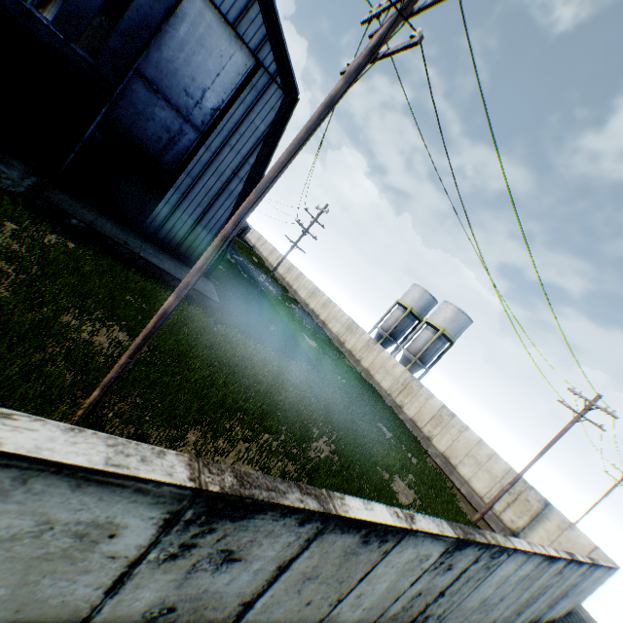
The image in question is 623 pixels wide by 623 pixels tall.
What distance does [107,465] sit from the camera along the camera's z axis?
147 centimetres

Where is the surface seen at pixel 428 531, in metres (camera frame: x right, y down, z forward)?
(1.27, 2.39, 3.37)

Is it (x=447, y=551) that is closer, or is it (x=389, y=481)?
(x=447, y=551)

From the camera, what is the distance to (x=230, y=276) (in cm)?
2647

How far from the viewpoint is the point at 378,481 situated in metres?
12.7

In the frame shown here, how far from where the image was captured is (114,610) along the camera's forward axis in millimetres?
1915

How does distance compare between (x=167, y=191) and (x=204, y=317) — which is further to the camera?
(x=167, y=191)

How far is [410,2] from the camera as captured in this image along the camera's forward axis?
4.99 meters

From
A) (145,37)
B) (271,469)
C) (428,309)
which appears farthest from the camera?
(428,309)

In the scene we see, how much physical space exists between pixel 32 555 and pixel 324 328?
39.1 m

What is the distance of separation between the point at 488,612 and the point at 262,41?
22287 millimetres

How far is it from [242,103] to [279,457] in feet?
54.2

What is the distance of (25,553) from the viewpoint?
1.48 m

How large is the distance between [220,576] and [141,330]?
30.3 feet

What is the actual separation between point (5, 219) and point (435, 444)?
1088 inches

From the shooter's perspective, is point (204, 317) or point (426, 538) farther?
point (204, 317)

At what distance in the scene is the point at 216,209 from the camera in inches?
693

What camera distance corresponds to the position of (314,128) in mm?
5242

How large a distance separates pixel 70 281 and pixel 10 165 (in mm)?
7627

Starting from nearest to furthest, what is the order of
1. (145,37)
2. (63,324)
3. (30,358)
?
(30,358) < (63,324) < (145,37)

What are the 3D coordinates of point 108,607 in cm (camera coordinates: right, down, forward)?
(-123, 179, 188)

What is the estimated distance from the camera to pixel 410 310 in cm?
4041

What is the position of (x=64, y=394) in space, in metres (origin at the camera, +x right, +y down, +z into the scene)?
(-4.80, 1.62, 6.05)
